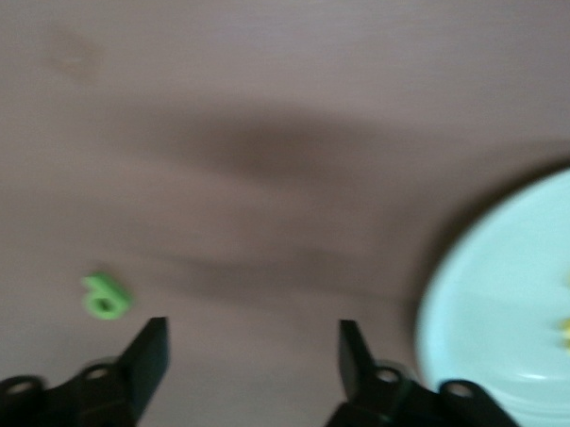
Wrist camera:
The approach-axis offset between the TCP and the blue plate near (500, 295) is 0.05 m.
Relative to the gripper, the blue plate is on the right.
